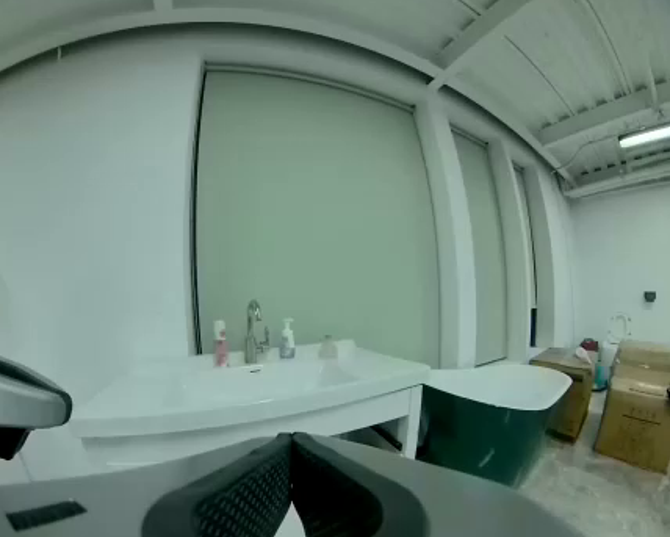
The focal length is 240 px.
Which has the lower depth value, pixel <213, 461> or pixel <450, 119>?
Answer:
Pixel <213, 461>
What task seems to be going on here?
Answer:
A gripper appears to be facing a bathroom sink, perhaps to handle the items on it.
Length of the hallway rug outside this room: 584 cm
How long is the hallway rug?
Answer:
The hallway rug is 584 cm long.
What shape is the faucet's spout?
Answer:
The spout is curved into an arch, like a hook.
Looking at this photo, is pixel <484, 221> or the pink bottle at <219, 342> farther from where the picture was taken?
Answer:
Pixel <484, 221>
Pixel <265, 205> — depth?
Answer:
4.1 feet
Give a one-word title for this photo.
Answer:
Washroom
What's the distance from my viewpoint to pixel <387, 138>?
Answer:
5.7 feet
